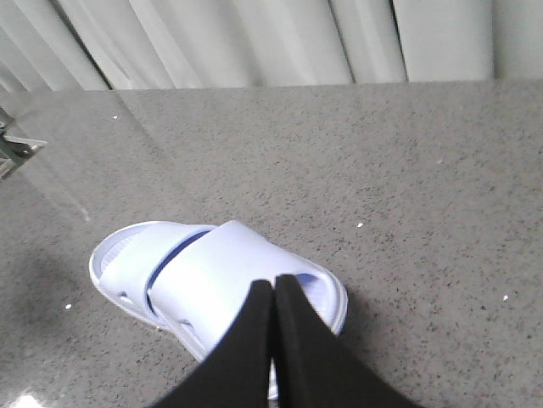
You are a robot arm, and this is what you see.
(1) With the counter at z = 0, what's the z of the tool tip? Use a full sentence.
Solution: To bring its tips level with the counter, the hand must descend 19.0 cm.
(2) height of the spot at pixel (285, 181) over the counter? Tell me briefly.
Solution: The spot at pixel (285, 181) is 0.0 cm above the counter.
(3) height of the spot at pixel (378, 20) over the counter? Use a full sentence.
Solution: Measured up from the counter, the spot at pixel (378, 20) is at 8.3 cm.
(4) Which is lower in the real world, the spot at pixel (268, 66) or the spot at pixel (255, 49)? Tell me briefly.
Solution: The one that's lower is the spot at pixel (268, 66).
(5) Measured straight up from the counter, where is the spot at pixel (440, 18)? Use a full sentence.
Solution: Relative to the counter, the height of the spot at pixel (440, 18) is 7.7 cm.
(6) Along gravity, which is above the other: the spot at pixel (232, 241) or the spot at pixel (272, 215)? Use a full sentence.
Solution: Of the spot at pixel (232, 241) and the spot at pixel (272, 215), the spot at pixel (232, 241) is higher.
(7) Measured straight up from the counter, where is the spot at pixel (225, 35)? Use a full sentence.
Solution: Measured up from the counter, the spot at pixel (225, 35) is at 9.0 cm.
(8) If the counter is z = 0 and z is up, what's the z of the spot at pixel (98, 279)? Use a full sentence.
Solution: Relative to the counter, the height of the spot at pixel (98, 279) is 4.3 cm.
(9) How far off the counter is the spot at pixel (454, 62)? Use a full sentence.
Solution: Measured up from the counter, the spot at pixel (454, 62) is at 2.3 cm.
